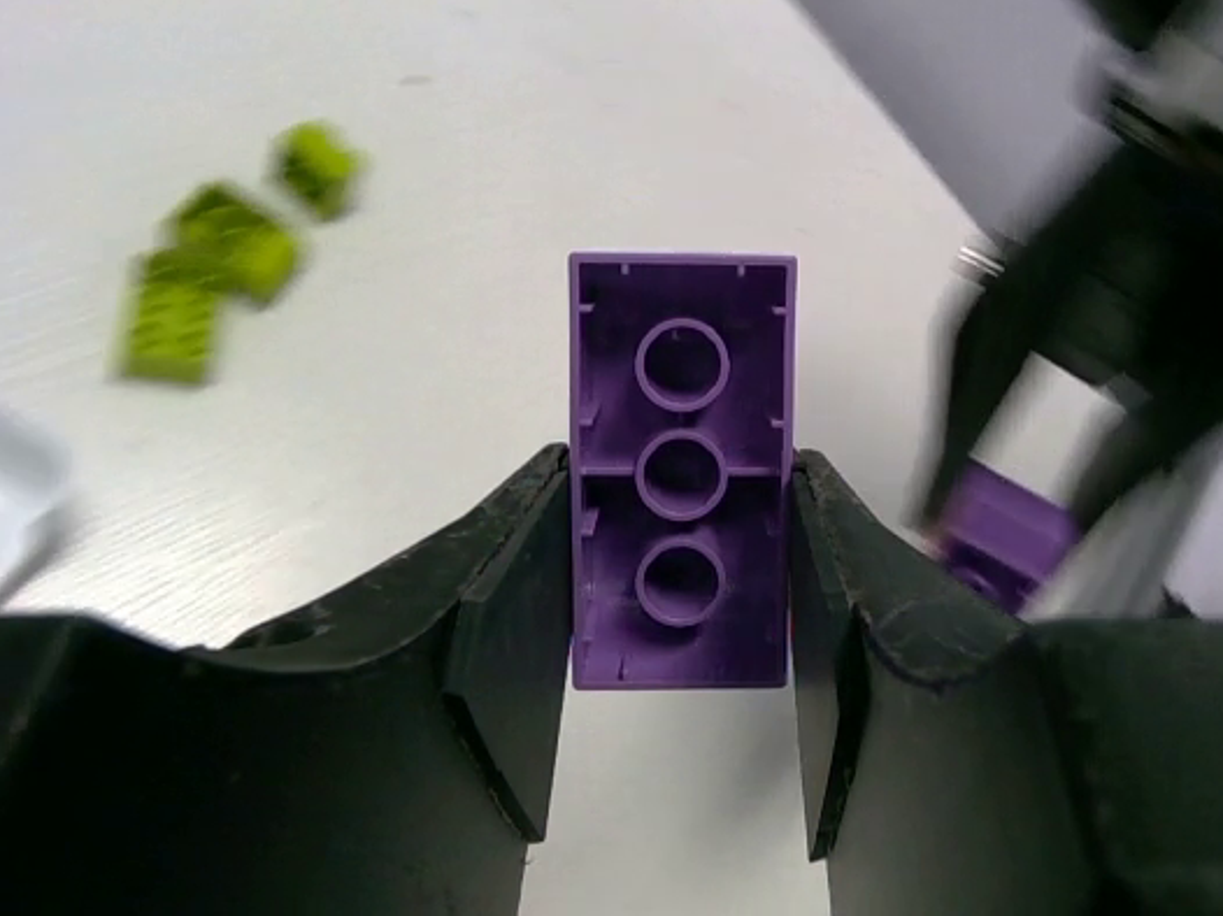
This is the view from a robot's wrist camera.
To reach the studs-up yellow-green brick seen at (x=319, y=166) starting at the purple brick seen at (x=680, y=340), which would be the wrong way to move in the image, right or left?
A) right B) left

A)

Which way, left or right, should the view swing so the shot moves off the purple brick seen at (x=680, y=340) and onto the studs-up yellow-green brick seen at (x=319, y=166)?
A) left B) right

A)

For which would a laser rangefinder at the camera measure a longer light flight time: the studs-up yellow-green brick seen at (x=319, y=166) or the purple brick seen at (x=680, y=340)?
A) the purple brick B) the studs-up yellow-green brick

B)

